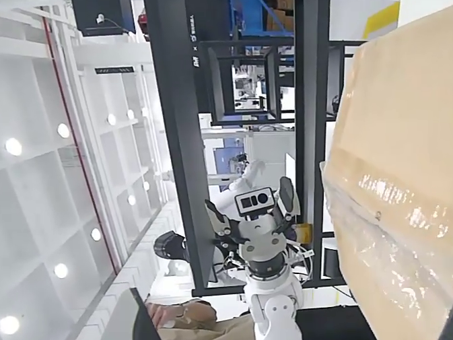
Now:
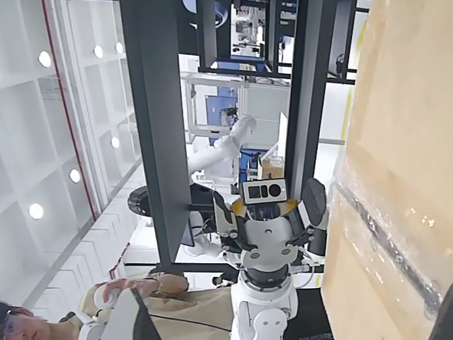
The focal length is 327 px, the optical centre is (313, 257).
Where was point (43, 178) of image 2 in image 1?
[66, 239]
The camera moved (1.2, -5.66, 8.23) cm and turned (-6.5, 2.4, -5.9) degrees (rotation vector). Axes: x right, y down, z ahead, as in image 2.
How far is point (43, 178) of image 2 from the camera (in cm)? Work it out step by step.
Same point in image 1: (66, 239)
Lens distortion: too large to triangulate
Depth ≈ 417.6 cm
